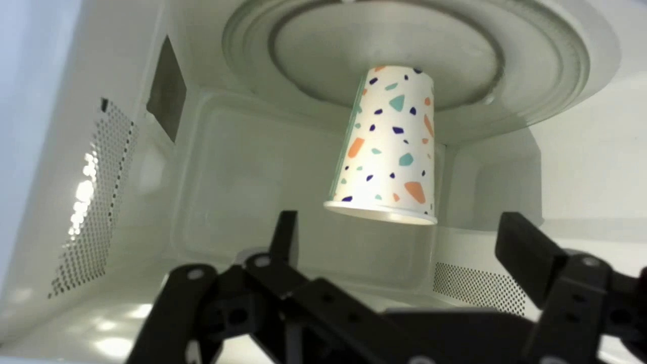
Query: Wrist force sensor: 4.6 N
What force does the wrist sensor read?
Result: 4.6 N
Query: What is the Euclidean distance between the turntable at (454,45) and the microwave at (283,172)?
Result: around 265 millimetres
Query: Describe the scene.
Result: The camera looks into a pale microwave interior with perforated vents in its walls. A paper cup with colourful speckles rests against the turntable, which appears at the top of the view. Black gripper parts reach in from the bottom edge.
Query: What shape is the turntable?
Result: Round and flat
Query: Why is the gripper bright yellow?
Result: The gripper isn't yellow; it's black.
